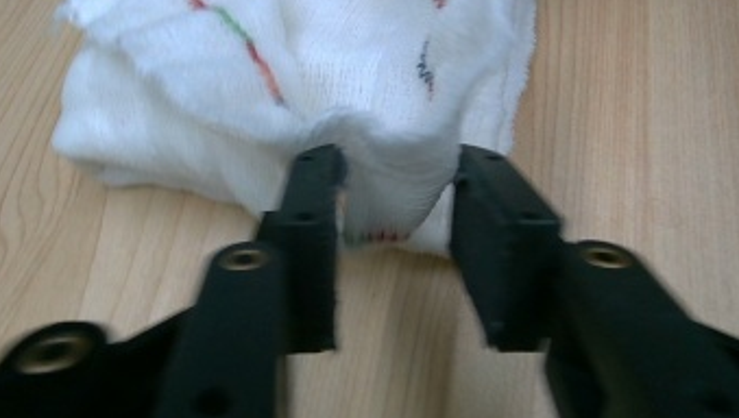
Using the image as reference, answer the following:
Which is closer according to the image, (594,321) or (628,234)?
(594,321)

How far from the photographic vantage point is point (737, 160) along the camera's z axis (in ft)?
0.446

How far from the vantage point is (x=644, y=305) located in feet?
0.208

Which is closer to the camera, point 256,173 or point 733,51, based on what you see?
point 256,173

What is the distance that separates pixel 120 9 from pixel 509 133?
0.376 ft

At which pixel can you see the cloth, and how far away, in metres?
(338, 57), 0.140 metres

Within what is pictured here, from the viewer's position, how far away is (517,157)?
144mm

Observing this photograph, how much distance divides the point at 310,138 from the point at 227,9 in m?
0.050

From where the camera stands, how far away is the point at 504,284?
0.078 metres

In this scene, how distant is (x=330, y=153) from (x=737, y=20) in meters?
0.151

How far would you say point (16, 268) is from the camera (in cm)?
14.9

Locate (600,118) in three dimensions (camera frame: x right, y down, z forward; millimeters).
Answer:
(72, -28, 147)

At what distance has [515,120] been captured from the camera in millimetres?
150

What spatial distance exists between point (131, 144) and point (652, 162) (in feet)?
0.486

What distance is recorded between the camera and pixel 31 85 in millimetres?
182

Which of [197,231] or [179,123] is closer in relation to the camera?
[179,123]

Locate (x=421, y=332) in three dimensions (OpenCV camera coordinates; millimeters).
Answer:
(14, 33, 126)

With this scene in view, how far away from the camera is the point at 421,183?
0.100 meters
